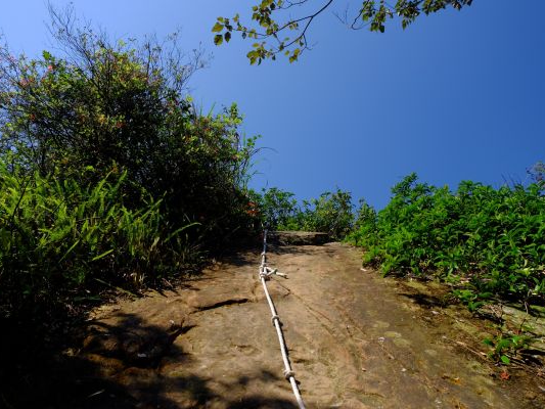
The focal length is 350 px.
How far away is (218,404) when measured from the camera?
5.79ft

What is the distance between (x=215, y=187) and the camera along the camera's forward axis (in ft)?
18.4

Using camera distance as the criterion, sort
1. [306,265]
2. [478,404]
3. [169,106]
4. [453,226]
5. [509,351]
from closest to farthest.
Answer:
[478,404] → [509,351] → [453,226] → [306,265] → [169,106]

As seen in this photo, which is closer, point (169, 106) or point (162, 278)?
point (162, 278)

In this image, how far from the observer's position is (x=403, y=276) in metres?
3.86

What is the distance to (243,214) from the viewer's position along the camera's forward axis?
6032 millimetres

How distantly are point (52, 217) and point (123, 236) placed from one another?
669 millimetres

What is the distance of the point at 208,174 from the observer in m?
5.60

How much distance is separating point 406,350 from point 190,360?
4.81 ft

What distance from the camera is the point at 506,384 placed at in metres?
2.10

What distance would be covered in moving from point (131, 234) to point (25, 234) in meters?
1.16

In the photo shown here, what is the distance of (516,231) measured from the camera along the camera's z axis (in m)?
3.37

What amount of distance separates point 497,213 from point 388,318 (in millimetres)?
1884

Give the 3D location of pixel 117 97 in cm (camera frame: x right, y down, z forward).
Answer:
(-236, -162, 515)

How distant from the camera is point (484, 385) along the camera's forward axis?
208 cm

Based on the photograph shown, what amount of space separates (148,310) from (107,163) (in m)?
3.02

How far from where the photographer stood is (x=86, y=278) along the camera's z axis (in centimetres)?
302

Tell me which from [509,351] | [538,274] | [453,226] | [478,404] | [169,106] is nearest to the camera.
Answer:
[478,404]

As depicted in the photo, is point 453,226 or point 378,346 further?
point 453,226

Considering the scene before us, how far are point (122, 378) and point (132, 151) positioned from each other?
155 inches

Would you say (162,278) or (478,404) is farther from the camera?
(162,278)

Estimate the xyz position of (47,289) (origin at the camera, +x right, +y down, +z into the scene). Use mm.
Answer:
(-1636, 621, 2448)

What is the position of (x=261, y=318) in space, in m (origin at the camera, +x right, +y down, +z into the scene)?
(-0.09, 0.93, 2.82)
